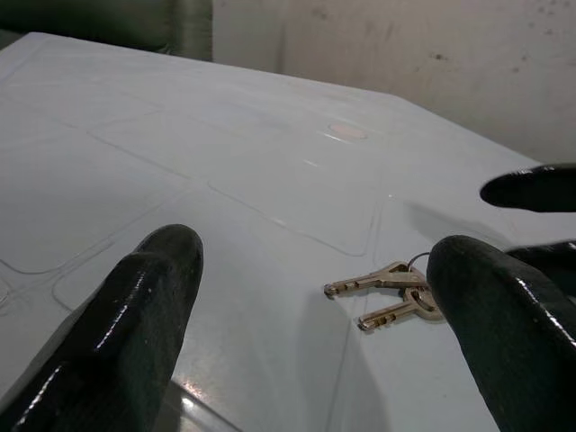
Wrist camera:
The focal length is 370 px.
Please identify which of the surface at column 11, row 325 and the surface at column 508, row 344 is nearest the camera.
The surface at column 508, row 344
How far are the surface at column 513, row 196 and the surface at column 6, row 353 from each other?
Approx. 250 millimeters
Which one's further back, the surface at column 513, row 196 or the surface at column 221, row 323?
The surface at column 513, row 196
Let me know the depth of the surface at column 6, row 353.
Approx. 105 millimeters
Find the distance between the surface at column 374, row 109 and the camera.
Approx. 747 millimeters
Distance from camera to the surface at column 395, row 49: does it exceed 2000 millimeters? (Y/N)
N
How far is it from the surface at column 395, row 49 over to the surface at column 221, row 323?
Approx. 1100 millimeters
